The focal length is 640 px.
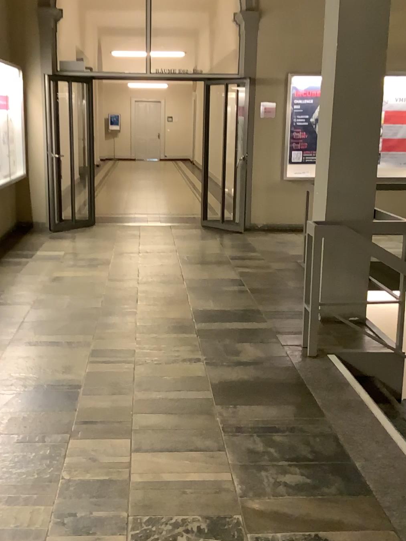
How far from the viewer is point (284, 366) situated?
164 inches

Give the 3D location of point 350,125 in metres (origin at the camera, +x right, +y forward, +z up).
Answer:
(1.04, 4.53, 1.02)

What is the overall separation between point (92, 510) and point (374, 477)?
4.10ft

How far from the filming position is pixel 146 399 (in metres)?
3.63

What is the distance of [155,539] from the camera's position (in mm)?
2425

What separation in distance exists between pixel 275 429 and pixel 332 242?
1.45 metres

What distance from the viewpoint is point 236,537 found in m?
2.46

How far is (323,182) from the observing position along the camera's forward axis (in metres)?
4.39

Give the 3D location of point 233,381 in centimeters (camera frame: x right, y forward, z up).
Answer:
(18, 391, -67)

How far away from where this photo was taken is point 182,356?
14.0 feet

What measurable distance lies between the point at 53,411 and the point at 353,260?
2.20m

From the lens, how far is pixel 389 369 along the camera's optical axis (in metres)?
4.44

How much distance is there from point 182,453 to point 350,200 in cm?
222

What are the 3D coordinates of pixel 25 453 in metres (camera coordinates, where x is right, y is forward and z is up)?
(-0.83, 2.99, -0.85)

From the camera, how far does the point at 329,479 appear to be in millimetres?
2881

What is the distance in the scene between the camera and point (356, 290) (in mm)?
4526
